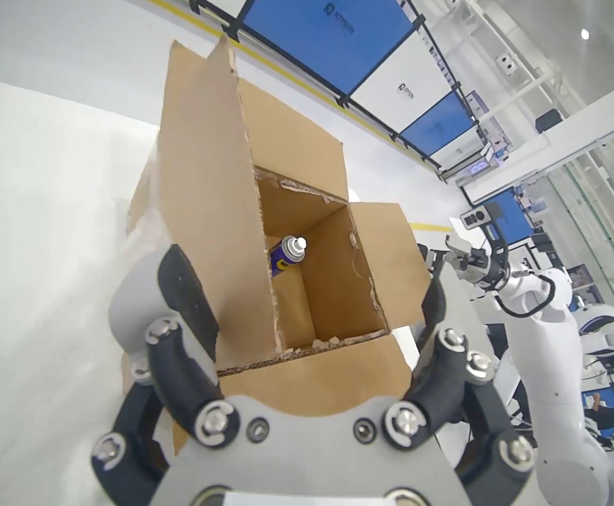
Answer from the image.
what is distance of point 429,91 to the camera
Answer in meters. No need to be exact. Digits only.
3.2
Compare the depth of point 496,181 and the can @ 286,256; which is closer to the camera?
can @ 286,256
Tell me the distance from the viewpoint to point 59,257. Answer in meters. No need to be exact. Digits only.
0.3
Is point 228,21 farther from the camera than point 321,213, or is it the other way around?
point 228,21
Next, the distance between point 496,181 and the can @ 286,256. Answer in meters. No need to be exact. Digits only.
7.5
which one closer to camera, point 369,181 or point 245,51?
point 245,51
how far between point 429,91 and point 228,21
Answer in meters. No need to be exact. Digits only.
2.6
